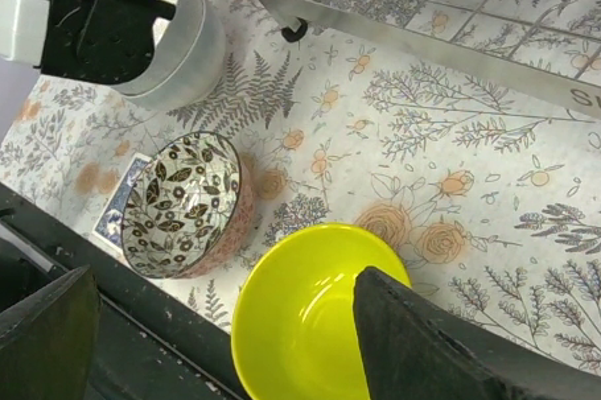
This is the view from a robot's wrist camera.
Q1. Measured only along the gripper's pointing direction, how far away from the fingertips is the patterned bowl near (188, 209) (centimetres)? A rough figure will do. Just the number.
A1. 22

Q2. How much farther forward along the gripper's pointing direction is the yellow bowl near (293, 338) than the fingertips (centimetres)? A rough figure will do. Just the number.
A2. 9

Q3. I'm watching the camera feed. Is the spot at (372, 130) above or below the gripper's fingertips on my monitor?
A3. above

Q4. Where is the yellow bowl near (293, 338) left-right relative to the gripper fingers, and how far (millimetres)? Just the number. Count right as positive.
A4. 42

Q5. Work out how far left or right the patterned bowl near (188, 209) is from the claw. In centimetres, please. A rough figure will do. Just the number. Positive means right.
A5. -3

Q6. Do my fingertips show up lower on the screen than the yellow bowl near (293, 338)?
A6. no

